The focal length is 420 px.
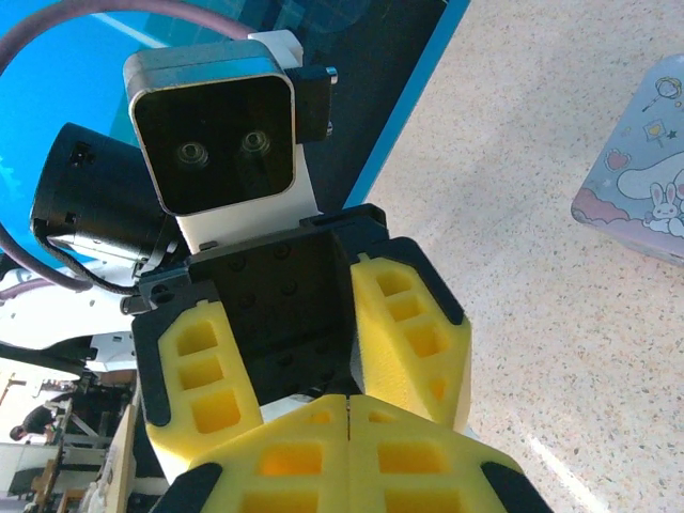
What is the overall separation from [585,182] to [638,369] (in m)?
0.148

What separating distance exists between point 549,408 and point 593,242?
0.153m

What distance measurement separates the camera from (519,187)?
0.463 meters

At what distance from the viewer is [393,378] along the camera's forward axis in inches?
4.74

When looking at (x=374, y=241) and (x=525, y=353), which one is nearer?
(x=374, y=241)

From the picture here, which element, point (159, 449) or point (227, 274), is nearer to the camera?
point (159, 449)

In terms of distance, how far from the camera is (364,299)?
0.130 m

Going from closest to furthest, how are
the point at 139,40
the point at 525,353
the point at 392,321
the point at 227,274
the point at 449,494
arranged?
the point at 449,494 → the point at 392,321 → the point at 227,274 → the point at 525,353 → the point at 139,40

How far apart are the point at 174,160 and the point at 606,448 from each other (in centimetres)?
36.2

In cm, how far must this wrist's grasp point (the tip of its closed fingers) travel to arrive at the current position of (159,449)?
4.5

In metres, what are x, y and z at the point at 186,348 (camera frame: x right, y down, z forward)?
(-0.045, 0.025, 0.119)

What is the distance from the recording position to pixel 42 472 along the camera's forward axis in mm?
4301

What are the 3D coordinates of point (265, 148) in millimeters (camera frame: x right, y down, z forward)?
(-24, -35, 130)

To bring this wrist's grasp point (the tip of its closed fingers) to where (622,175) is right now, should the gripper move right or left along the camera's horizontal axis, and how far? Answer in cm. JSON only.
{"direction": "right", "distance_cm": 19.7}

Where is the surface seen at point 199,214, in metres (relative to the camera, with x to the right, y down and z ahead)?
(-0.051, -0.016, 0.147)

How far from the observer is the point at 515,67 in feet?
1.717

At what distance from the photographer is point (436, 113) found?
63.7 centimetres

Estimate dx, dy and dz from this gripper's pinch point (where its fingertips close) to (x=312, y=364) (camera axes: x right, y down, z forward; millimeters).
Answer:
(-14, 8, 77)

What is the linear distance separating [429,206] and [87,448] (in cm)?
518.8

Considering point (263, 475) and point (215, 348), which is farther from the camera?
point (215, 348)

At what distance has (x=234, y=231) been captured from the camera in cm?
15.7

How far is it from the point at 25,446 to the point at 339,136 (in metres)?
5.224

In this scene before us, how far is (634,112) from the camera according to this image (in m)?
0.300

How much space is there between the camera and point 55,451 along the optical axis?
14.313ft

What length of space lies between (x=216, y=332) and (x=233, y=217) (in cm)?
5.0

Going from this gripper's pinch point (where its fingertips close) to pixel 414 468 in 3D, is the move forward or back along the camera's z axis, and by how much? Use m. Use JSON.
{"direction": "back", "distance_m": 0.019}

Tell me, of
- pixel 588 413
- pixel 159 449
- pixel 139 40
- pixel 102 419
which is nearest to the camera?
pixel 159 449
